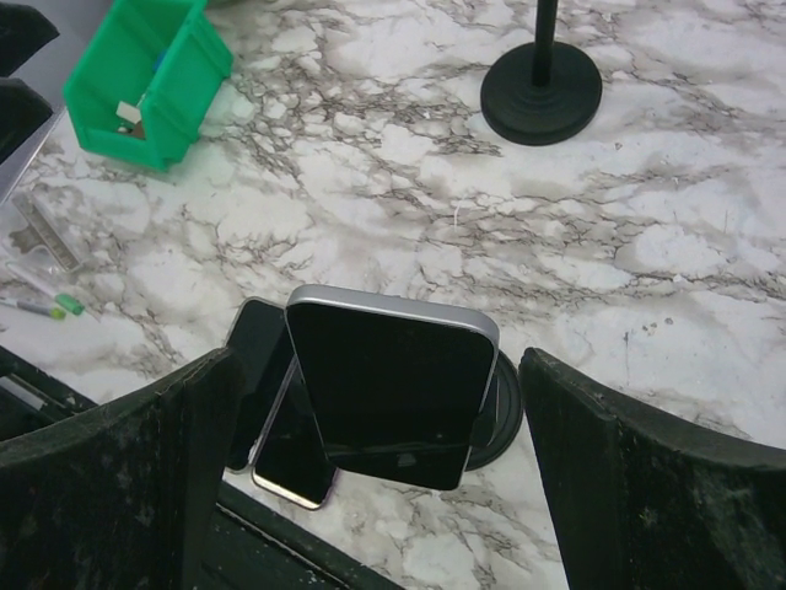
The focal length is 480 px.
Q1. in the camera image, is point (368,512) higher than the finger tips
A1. no

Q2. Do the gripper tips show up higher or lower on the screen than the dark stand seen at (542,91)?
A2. lower

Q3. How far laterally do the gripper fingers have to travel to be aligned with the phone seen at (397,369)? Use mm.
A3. right 6

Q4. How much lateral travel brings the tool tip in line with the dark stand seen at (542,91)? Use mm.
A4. right 143

